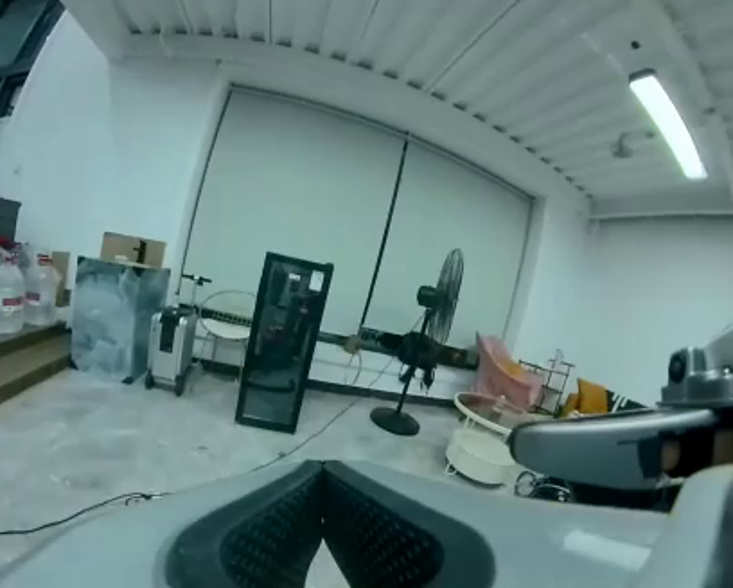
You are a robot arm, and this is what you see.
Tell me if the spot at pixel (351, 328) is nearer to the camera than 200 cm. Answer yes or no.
No
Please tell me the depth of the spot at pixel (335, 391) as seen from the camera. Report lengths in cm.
241.3 cm
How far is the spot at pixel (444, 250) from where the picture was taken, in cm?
292.6 cm
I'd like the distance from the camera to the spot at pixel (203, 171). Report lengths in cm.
209.2 cm
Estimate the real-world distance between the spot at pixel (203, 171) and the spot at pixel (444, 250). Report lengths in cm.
249.5 cm
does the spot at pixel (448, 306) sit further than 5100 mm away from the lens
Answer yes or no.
No
